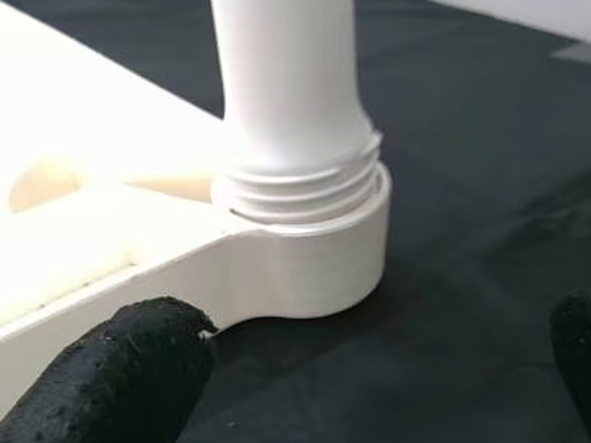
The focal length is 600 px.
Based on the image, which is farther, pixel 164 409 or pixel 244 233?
pixel 244 233

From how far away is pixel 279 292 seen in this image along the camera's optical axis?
19.5cm

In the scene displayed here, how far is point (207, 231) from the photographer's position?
0.186m

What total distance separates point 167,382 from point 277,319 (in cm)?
11.8

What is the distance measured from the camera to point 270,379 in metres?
0.181

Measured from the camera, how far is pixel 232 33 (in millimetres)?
164

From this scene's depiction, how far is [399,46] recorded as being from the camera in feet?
1.486

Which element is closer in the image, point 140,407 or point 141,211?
point 140,407

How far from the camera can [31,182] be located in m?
0.232

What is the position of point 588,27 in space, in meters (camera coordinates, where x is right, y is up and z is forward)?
(0.208, 0.138, 0.425)

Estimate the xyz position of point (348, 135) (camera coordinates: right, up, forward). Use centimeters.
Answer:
(1.6, 2.5, 17.9)

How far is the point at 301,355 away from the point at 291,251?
3.3 centimetres

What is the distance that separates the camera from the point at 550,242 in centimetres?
23.3

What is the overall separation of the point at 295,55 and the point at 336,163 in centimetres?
3.3

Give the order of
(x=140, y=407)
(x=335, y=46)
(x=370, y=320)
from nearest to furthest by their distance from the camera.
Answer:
(x=140, y=407) < (x=335, y=46) < (x=370, y=320)

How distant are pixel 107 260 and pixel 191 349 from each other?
0.432 feet

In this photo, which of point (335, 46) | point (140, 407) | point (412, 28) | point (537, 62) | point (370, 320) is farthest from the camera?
point (412, 28)

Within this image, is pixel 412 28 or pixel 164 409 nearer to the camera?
pixel 164 409

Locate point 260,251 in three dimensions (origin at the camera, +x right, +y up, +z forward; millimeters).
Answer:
(-11, -10, 187)

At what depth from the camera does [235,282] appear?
191 mm

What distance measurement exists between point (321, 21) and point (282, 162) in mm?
40

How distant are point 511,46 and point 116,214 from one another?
34.1 cm

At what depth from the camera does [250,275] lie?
191 mm
